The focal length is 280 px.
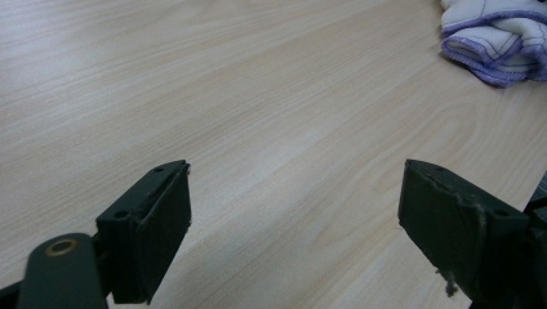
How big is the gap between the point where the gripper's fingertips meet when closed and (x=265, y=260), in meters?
0.044

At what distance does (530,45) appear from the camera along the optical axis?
0.701 feet

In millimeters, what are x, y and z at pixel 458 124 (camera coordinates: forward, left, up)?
(202, -134, 22)

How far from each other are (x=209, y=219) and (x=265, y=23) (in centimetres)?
16.9

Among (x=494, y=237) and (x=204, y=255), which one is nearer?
(x=494, y=237)

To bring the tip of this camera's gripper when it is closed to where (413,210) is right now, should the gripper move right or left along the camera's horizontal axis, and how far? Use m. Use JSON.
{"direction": "right", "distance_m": 0.035}

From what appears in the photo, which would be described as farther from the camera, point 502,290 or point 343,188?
point 343,188

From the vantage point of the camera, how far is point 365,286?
0.416ft

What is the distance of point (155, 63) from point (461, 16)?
27.0 cm

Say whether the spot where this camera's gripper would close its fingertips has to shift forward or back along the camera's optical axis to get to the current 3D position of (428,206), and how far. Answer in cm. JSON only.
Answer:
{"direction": "back", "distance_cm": 3.3}

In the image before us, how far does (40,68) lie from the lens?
0.161 m

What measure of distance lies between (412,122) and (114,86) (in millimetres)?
193

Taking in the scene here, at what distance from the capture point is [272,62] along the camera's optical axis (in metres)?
0.202

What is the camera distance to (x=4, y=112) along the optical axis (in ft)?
0.467

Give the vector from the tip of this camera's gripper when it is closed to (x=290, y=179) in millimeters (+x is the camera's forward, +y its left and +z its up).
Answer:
(37, 0, -6)

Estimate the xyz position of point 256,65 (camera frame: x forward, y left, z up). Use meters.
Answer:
(0.197, 0.012, 0.063)

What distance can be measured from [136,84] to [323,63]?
0.131 meters

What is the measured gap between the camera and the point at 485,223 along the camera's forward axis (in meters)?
0.061

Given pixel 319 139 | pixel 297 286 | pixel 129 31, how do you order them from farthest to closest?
1. pixel 129 31
2. pixel 319 139
3. pixel 297 286

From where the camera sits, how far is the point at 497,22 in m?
0.231

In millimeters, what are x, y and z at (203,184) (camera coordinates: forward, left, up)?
(140, 35, -15)

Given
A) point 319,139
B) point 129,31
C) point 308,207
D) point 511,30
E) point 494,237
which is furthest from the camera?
point 511,30

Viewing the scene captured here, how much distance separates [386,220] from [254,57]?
5.47 inches

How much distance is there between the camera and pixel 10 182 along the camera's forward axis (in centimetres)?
12.4

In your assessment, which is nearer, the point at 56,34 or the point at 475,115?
the point at 56,34

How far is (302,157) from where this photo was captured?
0.525 feet
